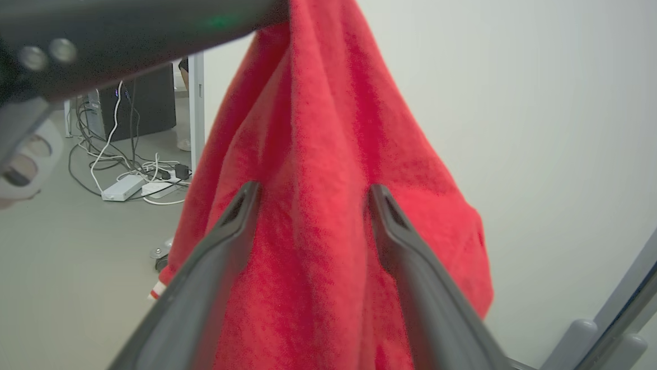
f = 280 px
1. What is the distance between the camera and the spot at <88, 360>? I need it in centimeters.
52.2
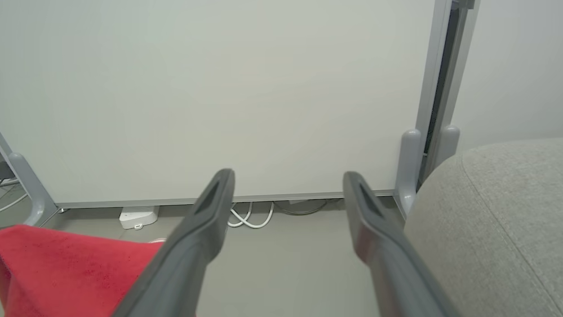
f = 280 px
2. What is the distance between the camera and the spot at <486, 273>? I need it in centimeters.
21.5
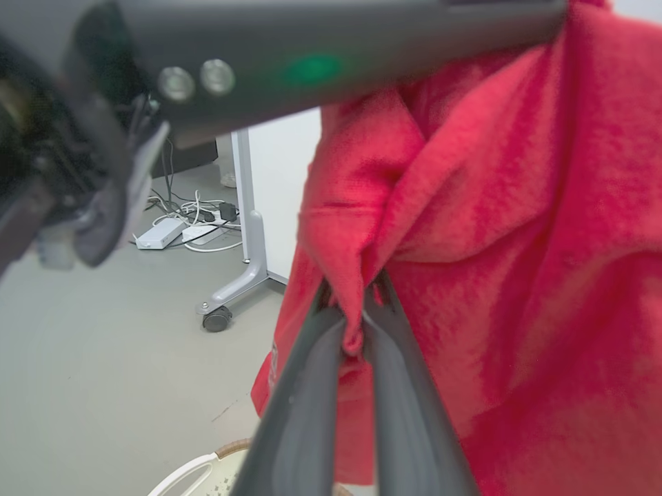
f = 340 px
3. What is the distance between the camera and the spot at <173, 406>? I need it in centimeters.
65.0
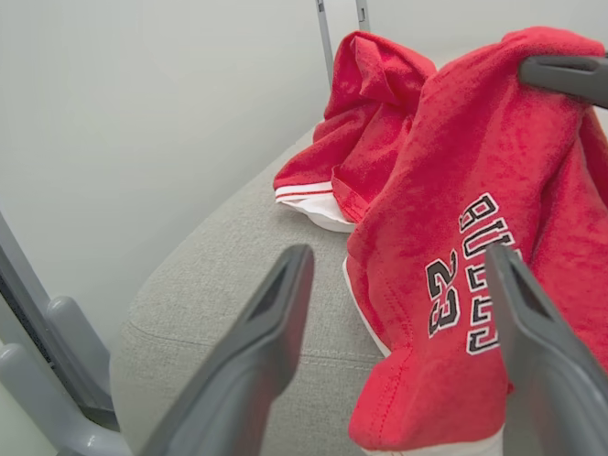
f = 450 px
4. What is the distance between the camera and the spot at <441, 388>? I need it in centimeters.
16.7
